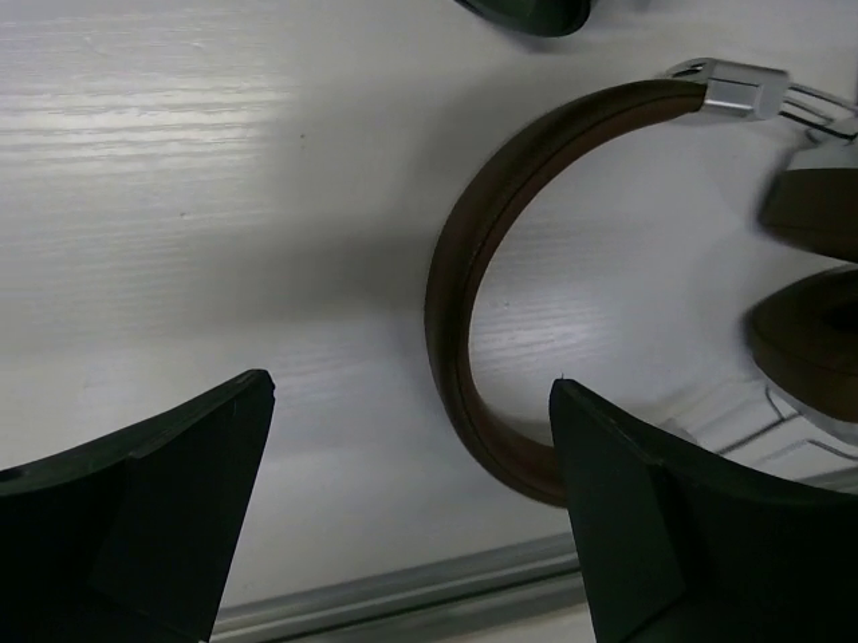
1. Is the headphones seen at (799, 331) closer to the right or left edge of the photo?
Right
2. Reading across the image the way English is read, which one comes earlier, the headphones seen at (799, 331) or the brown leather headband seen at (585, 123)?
The brown leather headband
